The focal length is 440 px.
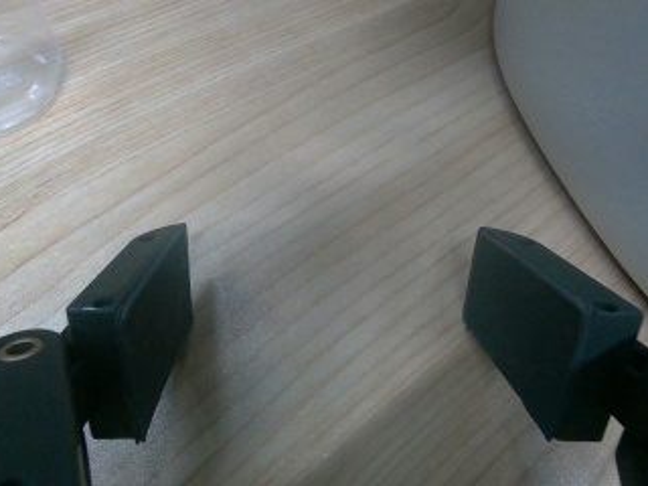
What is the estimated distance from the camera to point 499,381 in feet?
0.340

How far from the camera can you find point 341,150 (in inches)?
5.16

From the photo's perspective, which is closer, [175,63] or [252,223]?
[252,223]

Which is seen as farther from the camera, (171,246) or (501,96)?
(501,96)

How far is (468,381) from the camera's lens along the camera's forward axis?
103 millimetres

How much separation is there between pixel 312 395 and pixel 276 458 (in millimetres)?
15

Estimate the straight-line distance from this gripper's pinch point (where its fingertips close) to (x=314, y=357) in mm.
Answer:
22

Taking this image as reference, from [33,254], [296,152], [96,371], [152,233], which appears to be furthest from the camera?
[296,152]

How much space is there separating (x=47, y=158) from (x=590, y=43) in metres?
0.151

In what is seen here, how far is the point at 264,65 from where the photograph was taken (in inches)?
5.73

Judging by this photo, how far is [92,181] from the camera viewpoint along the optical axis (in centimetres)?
11.9

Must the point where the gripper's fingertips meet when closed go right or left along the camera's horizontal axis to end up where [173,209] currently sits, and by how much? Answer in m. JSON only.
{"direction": "left", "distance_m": 0.042}

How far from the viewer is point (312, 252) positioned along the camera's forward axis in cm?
11.5

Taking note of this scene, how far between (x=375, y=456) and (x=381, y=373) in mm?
18

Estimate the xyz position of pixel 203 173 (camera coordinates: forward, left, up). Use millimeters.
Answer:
(123, 35, 20)

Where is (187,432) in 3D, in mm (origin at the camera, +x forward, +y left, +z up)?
(93, 30, -41)

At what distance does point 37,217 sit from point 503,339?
117mm

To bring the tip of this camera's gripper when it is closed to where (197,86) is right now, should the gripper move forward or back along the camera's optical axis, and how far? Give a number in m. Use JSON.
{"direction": "forward", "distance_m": 0.025}

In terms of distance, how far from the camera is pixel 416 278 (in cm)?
11.5

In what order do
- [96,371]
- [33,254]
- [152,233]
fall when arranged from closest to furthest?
1. [96,371]
2. [152,233]
3. [33,254]

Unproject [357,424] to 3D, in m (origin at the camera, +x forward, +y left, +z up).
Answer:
(0.097, -0.007, -0.040)

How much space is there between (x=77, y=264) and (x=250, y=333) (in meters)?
0.048

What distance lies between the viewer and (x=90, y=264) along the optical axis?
107mm

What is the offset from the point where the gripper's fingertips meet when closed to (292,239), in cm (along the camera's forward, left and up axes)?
(0.2, 0.9, 0.8)

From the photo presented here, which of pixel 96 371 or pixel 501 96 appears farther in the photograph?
pixel 501 96

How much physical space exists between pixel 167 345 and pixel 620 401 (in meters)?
0.074

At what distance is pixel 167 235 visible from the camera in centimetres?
8.5
